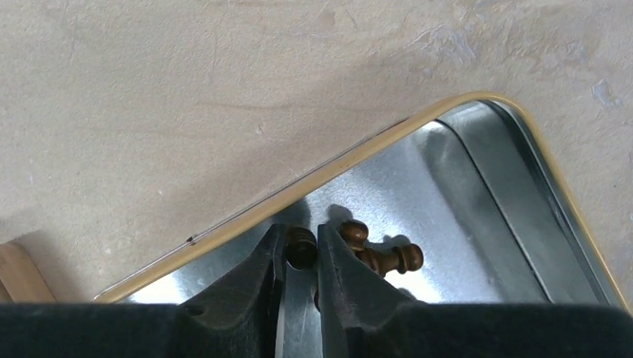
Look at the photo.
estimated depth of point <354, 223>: 15.9 cm.
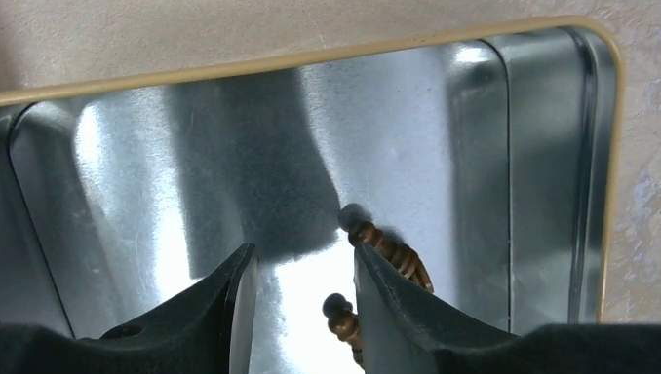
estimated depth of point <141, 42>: 14.1 cm.
